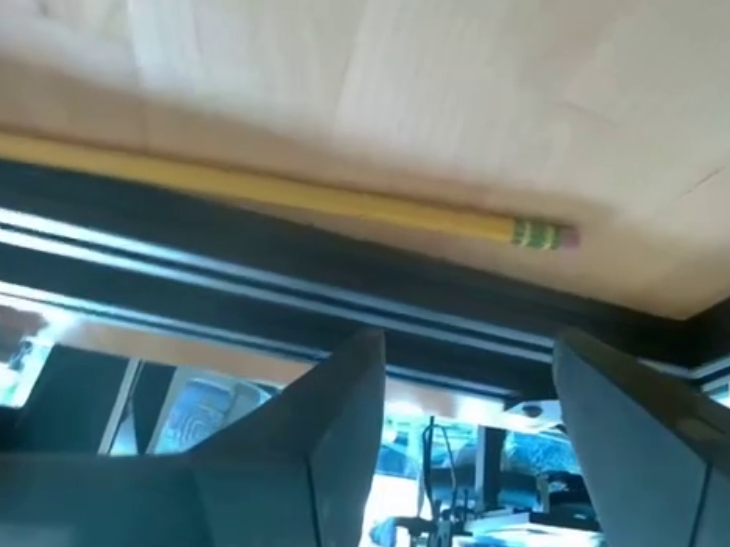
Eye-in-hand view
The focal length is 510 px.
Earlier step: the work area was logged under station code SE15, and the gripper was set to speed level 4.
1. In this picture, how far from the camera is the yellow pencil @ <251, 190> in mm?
144
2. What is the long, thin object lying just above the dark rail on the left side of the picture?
Pencil
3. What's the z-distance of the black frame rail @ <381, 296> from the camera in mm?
163
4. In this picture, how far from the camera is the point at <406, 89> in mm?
110
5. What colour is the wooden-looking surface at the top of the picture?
Light tan
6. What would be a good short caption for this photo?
Pencil beside a dark rail
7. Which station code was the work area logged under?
SE15
